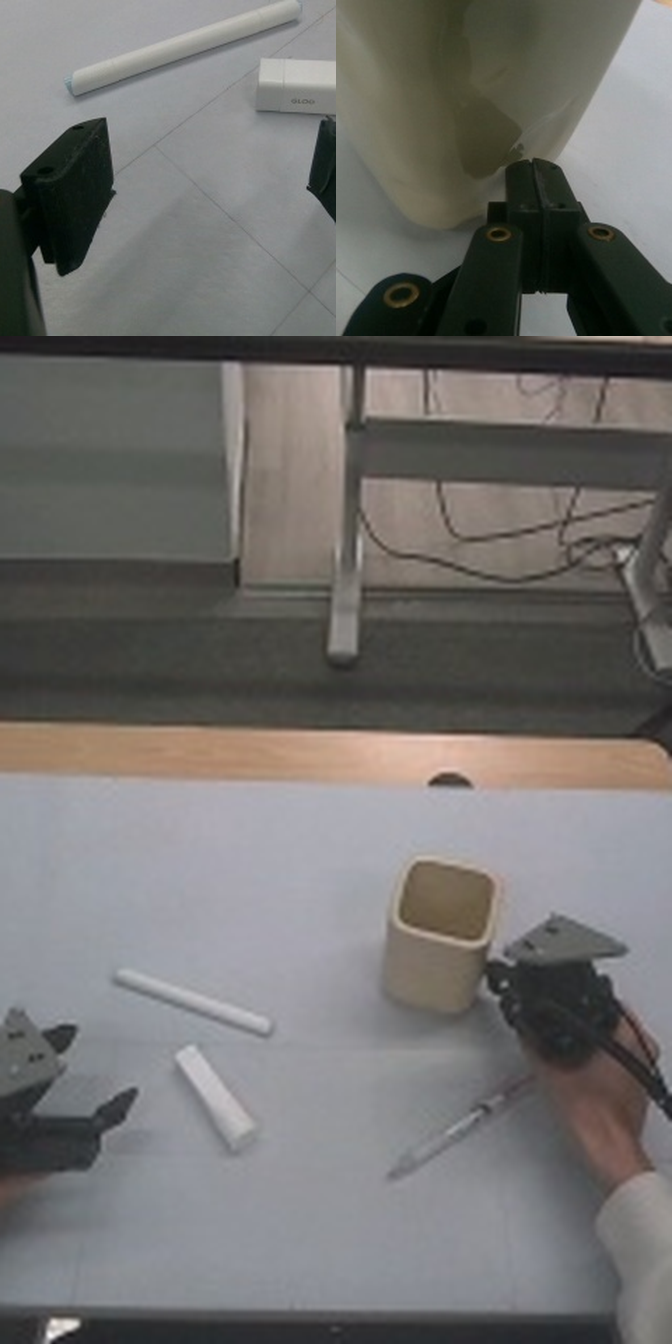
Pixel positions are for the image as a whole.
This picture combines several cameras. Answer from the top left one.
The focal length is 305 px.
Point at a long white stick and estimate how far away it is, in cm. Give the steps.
Pixel: (182, 43)
Edges: (180, 35), (187, 57)
Span in pixels = √((187 - 180)² + (57 - 35)²) = 23 px
Actual span ≈ 1.3 cm
Depth = focal length × actual span / span in pixels = 305 × 1.3 / 23 = 17.2 cm
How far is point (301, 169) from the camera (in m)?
0.138
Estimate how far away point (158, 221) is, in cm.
13.0
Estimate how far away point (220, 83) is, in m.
0.168
